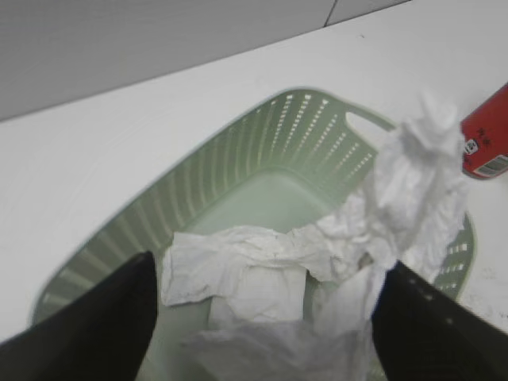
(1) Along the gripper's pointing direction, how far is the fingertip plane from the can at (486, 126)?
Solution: Around 19.6 centimetres forward.
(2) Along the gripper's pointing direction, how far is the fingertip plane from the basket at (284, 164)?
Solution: Around 17.3 centimetres forward.
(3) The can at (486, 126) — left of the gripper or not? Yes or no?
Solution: No.
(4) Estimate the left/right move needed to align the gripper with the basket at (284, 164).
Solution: About 1.8 centimetres to the right, I think.
